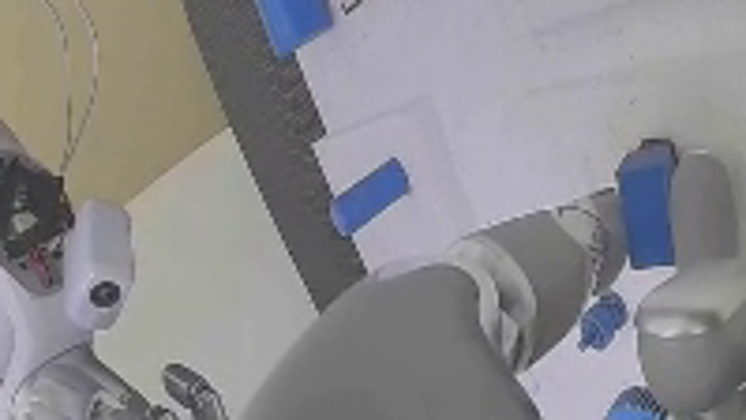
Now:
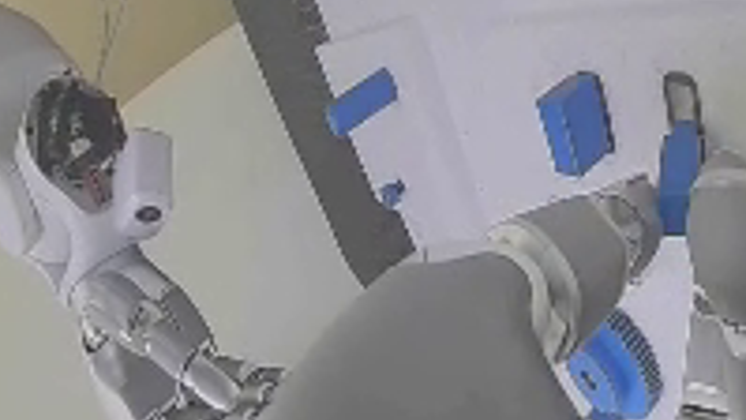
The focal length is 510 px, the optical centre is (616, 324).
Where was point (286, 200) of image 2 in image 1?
[282, 309]
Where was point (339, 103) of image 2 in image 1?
[339, 203]
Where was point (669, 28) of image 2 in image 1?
out of view
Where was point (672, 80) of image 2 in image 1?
out of view
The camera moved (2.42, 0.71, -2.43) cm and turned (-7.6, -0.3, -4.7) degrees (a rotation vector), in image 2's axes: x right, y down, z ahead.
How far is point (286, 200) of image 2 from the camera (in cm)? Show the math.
In image 1: (282, 309)
Lens distortion: too large to triangulate
Depth ≈ 145.3 cm
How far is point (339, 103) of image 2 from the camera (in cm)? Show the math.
In image 1: (339, 203)
Lens distortion: too large to triangulate
Depth ≈ 21.9 cm
